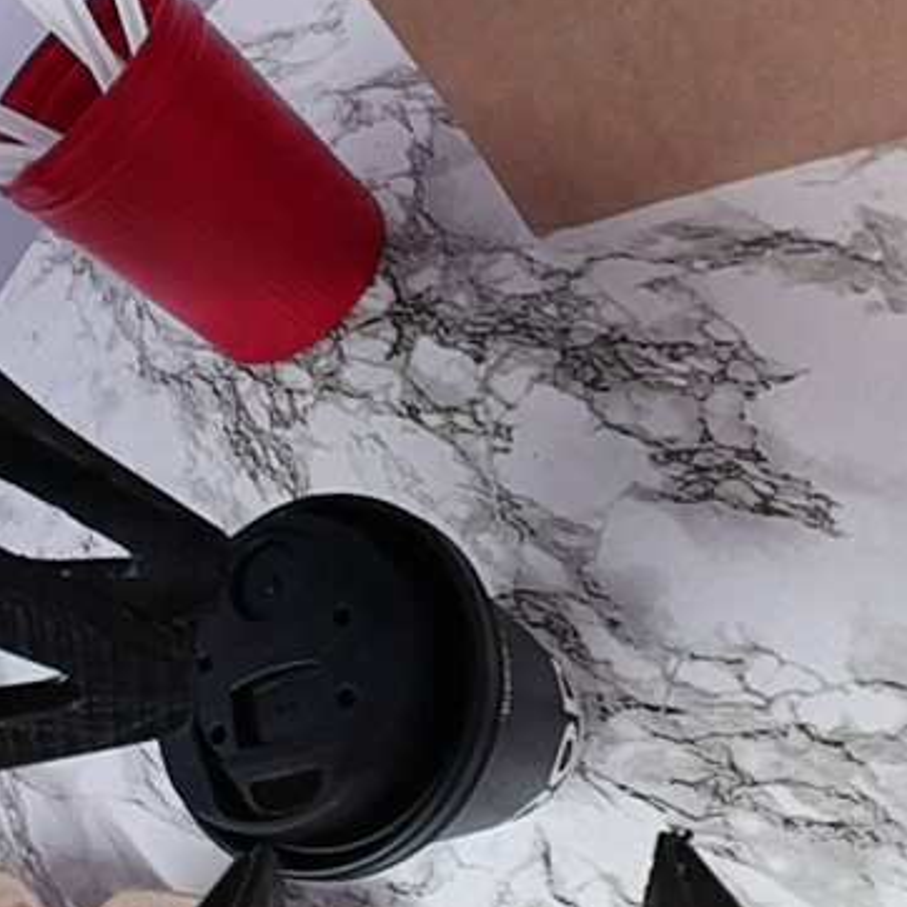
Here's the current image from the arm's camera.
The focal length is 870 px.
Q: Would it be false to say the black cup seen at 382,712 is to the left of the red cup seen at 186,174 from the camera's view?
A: yes
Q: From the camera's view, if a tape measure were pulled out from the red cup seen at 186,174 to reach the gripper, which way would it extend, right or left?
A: right
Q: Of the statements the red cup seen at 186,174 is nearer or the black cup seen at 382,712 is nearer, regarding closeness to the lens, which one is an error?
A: the red cup is nearer
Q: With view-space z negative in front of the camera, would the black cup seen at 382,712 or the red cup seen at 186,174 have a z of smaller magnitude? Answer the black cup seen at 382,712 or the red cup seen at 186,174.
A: the black cup
